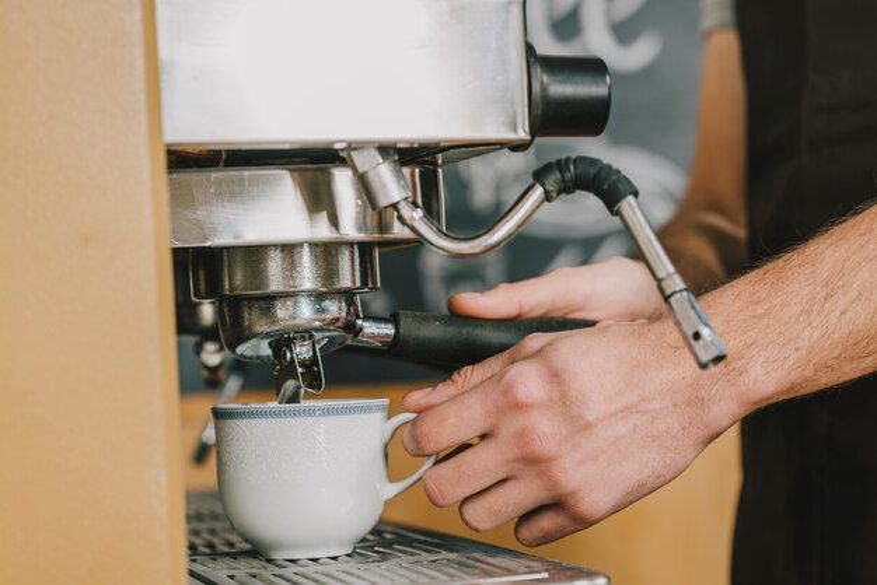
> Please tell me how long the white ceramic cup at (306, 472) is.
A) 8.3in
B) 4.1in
B
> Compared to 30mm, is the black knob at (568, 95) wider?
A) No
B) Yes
B
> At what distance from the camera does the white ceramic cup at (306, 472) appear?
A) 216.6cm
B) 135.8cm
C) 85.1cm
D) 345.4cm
C
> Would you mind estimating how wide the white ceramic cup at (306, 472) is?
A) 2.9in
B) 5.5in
A
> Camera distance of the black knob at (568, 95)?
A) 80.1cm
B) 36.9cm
A
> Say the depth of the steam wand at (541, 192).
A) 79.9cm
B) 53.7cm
A
